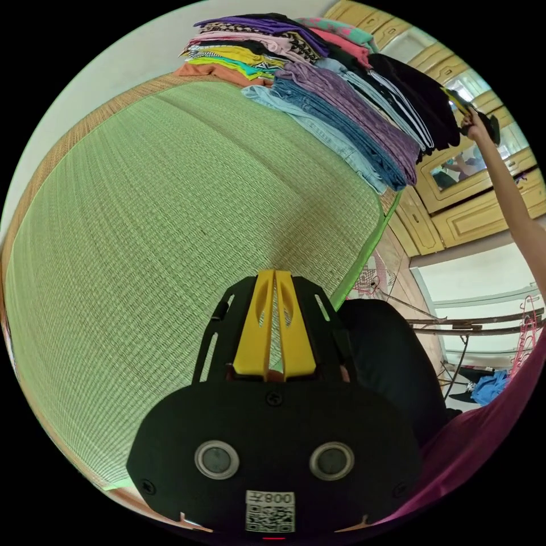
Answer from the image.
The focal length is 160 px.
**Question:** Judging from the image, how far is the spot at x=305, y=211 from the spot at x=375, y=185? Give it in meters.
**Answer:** Roughly 0.268 meters.

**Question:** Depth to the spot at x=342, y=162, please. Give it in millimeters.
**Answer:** Roughly 356 millimeters.

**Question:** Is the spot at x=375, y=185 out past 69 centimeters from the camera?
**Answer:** No.

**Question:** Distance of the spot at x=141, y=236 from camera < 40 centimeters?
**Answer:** Yes.

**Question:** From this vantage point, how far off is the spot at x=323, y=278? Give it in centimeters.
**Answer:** Roughly 27.7 centimeters.

